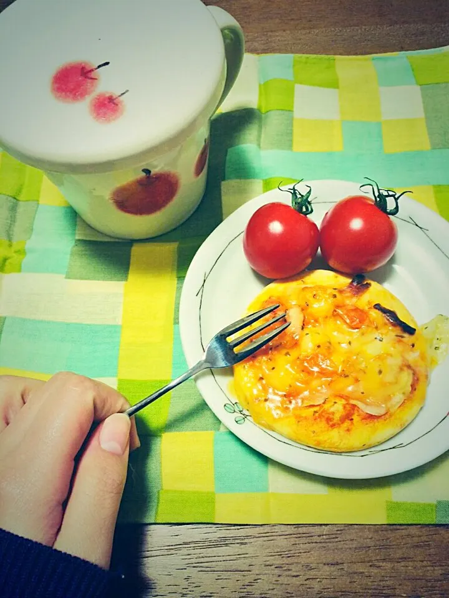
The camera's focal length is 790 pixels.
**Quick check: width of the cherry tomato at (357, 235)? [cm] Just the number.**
3.1

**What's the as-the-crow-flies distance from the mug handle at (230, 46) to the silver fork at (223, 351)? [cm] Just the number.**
12.5

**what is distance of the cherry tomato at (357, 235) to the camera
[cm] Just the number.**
31.9

